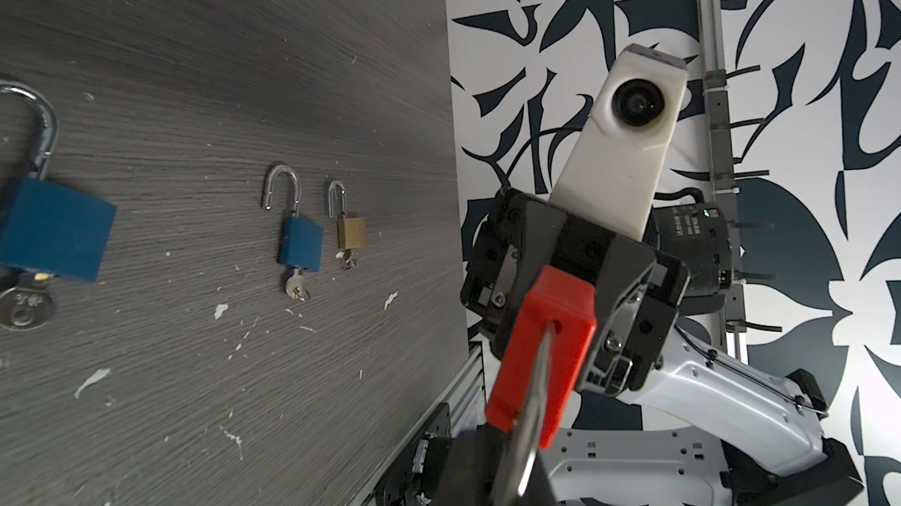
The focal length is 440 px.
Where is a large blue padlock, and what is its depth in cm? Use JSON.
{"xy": [49, 229], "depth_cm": 18.6}
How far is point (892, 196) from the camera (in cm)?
68.9
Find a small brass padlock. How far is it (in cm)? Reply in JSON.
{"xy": [353, 232], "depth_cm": 42.6}
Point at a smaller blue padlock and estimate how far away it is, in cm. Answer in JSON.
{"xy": [300, 232], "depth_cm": 34.5}
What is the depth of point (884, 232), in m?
0.69
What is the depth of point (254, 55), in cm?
32.4
